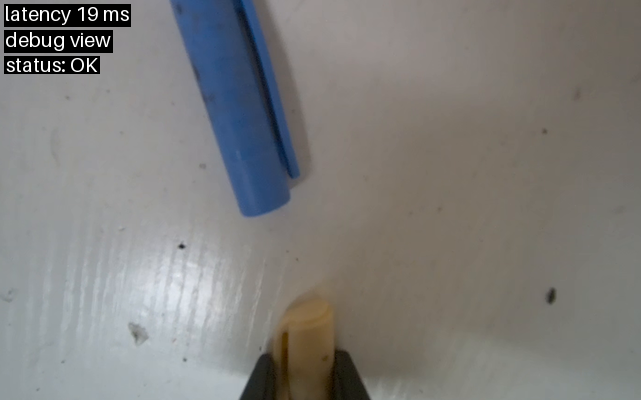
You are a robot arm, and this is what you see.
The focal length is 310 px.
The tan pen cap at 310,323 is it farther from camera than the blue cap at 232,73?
yes
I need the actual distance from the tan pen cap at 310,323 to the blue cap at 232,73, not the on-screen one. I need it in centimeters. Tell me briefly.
Estimated: 6.3 centimetres.
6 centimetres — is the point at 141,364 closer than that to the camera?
no
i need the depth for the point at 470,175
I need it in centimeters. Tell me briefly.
The point at 470,175 sits about 8.6 centimetres away.
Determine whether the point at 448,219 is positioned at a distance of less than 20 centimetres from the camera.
yes
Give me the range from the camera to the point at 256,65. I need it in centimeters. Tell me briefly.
About 7.4 centimetres from the camera.
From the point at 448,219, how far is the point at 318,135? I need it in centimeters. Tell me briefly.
Around 4.2 centimetres.
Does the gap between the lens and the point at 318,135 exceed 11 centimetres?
no
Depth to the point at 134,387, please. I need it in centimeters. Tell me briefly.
The depth is 9.6 centimetres.
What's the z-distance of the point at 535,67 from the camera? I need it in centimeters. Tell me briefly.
The camera is 8.0 centimetres from the point at 535,67.
